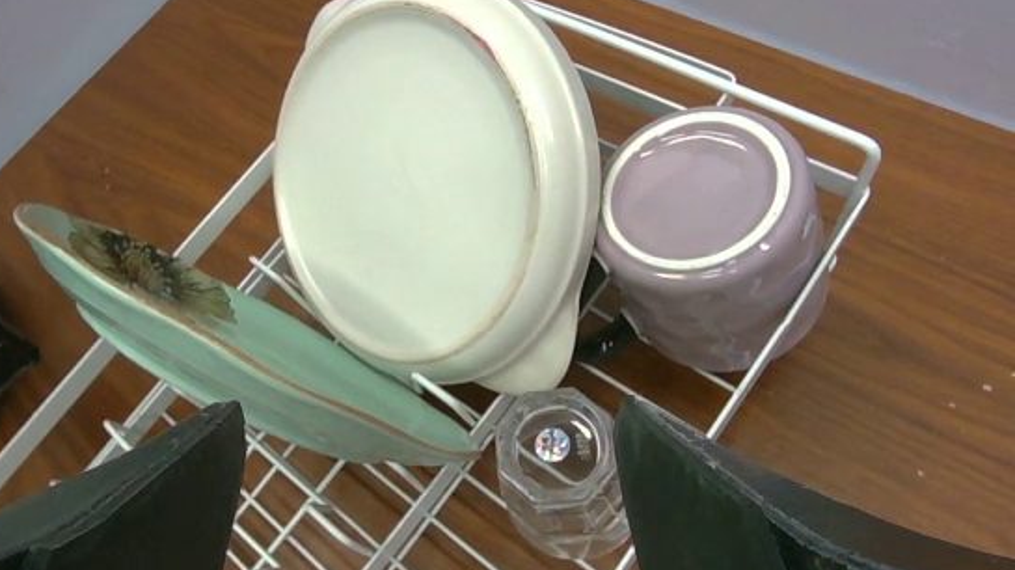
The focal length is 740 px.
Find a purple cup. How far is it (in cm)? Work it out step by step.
Pixel: (710, 233)
Endpoints: (609, 164), (800, 291)
Size in the image = √((800 − 609)² + (291 − 164)²) = 229 px
True size ≈ 8.9 cm
Distance from the camera = focal length × true size / size in the image = 740 × 8.9 / 229 = 28.8 cm
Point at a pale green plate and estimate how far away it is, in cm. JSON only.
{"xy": [209, 339], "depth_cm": 20.3}
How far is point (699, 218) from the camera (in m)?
0.28
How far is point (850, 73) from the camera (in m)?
0.44
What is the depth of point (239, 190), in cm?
38.4
